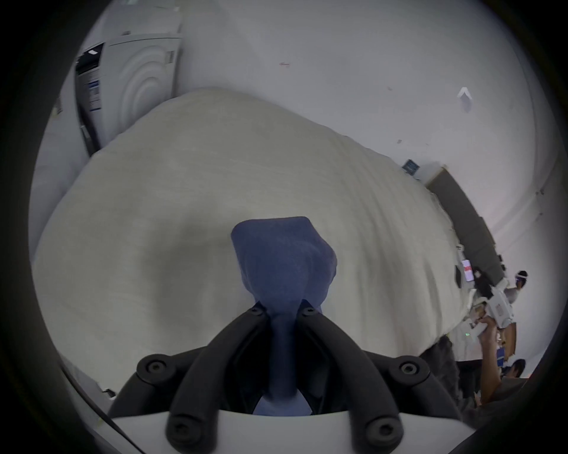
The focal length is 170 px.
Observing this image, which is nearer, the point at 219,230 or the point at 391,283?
the point at 219,230

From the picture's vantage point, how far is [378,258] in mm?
378

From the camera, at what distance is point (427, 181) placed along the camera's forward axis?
1.222m

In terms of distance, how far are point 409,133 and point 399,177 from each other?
44.8 centimetres

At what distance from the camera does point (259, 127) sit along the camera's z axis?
512 mm

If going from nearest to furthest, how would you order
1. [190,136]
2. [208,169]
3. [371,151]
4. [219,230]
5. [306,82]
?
1. [219,230]
2. [208,169]
3. [190,136]
4. [306,82]
5. [371,151]

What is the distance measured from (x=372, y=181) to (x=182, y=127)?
2.335 feet

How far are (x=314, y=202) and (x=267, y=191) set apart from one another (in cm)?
11.5

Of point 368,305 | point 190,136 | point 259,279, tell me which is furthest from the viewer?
point 190,136

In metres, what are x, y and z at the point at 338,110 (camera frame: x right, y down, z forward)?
(0.343, -0.740, 0.863)

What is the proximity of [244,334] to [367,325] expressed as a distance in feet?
0.988

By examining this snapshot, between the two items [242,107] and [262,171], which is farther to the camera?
[242,107]

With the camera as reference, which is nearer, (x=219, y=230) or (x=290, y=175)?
(x=219, y=230)

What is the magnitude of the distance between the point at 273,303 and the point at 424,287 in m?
0.580

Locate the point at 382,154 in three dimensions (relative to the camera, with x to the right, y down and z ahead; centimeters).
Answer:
(77.6, -57.8, 110.2)

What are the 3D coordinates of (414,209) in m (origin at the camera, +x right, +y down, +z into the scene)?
(0.682, -0.097, 0.705)

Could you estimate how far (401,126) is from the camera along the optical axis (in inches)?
35.05

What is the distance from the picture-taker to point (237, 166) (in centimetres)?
35.7

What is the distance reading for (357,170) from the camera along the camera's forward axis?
2.055 ft

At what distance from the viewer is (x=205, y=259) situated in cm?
22.8

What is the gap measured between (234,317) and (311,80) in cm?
111.9

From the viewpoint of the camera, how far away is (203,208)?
270 mm

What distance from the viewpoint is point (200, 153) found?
33.6 centimetres
